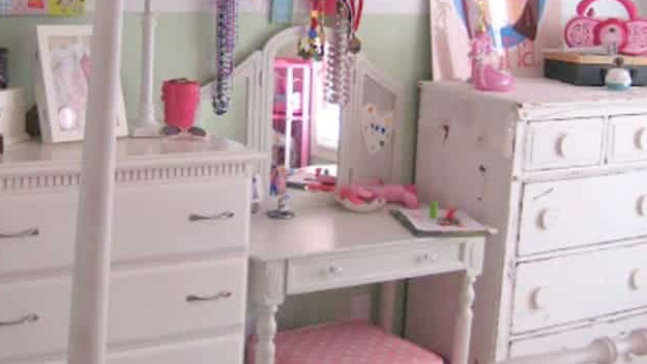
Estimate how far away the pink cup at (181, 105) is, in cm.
283.4
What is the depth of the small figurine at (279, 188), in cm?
321.5
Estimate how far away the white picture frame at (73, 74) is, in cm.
262.3
